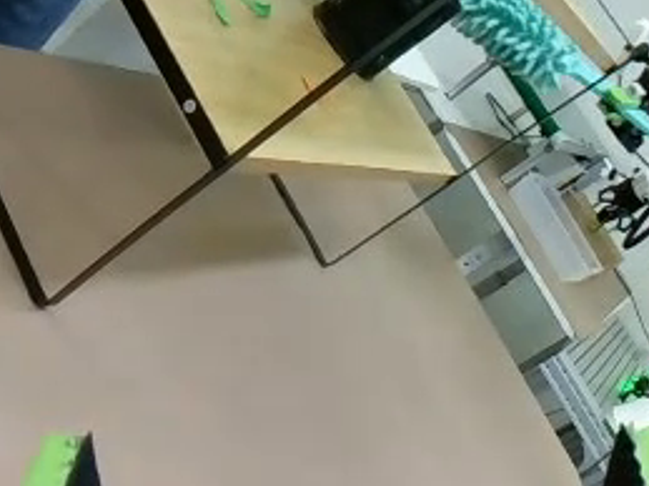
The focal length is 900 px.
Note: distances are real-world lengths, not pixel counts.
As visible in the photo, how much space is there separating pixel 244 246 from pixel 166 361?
0.209 metres

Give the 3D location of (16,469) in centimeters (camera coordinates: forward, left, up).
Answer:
(45.6, 16.5, -12.2)

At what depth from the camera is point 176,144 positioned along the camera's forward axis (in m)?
0.820

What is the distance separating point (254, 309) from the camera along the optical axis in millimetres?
764

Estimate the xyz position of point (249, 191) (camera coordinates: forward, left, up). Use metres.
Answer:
(0.887, 0.074, 0.051)

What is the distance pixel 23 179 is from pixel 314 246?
384 millimetres

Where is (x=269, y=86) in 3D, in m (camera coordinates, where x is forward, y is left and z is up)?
(0.553, 0.034, 0.097)

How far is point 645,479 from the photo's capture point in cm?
11.8

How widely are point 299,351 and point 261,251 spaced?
11.0 centimetres

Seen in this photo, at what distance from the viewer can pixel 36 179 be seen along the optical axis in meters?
0.615

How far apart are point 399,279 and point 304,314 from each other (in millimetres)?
273

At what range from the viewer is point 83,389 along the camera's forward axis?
1.762 ft

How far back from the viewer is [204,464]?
1.929ft

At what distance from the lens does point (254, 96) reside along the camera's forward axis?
529 millimetres

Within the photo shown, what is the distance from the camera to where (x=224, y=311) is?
72.1cm

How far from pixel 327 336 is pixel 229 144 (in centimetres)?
39.8

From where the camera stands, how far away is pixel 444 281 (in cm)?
119.6

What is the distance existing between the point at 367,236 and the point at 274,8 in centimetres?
45.8
